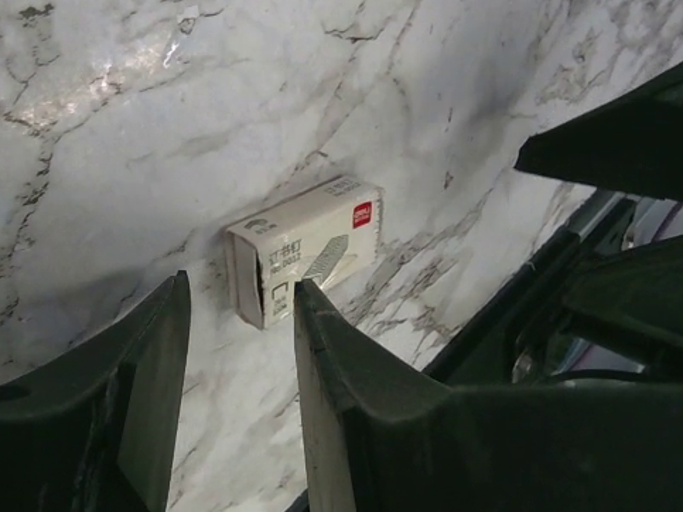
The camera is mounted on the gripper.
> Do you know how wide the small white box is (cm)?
3.2 centimeters.
